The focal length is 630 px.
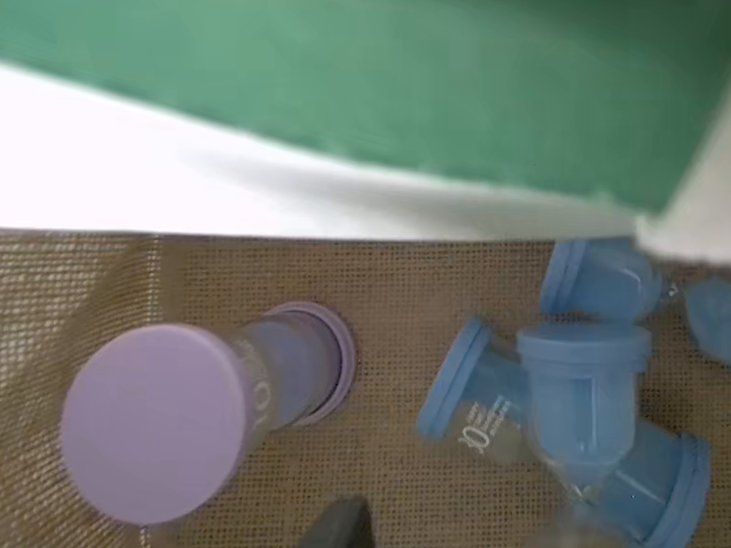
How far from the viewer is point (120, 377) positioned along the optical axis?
7.22 inches

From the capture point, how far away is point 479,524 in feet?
0.836

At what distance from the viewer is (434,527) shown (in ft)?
0.850

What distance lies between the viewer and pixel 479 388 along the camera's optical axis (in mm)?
226

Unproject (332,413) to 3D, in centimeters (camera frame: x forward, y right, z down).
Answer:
(26.8, -0.8, 4.8)

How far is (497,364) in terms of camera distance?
225mm

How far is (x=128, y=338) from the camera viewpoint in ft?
0.600

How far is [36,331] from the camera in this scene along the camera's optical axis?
215mm

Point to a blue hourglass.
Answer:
(578, 401)

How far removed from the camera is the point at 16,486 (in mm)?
213

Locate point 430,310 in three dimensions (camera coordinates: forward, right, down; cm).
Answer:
(25.7, 2.8, 1.3)
